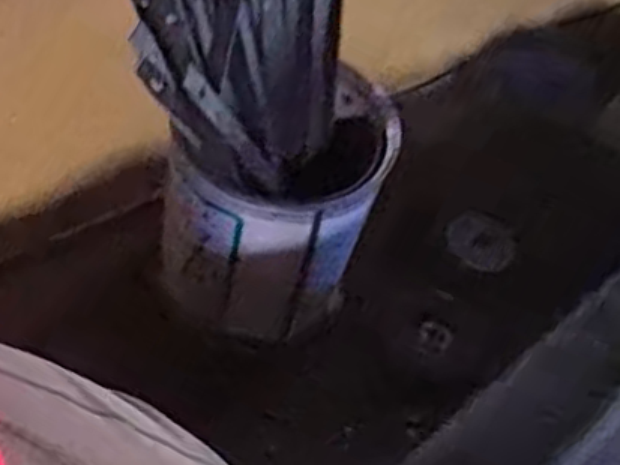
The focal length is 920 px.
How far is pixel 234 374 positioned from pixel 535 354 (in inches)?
12.25

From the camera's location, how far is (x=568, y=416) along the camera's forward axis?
51.4cm

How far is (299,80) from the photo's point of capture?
0.681 metres

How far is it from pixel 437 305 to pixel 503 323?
2.12 inches

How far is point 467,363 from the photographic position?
779 millimetres

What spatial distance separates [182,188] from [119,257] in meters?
0.162

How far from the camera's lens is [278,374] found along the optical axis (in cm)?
78.5

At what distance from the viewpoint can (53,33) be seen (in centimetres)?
135.7

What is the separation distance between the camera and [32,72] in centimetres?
139.4

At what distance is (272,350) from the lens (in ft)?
2.586

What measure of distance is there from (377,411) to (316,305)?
12.1cm

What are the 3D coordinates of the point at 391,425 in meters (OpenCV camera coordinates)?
(0.063, 0.161, 0.773)

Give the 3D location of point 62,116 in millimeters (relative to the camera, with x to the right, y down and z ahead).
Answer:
(-395, -183, 1415)

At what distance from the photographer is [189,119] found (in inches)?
23.09

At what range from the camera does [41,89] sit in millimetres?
1400

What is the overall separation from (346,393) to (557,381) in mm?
278

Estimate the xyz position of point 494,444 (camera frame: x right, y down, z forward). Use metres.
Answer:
(0.096, 0.116, 0.513)
